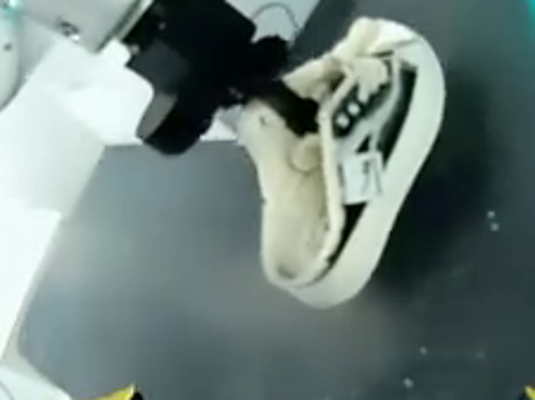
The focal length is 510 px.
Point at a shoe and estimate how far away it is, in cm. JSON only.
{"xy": [336, 184], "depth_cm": 34.8}
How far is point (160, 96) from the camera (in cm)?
33.2
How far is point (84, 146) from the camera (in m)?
1.628
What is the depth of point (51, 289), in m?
0.717
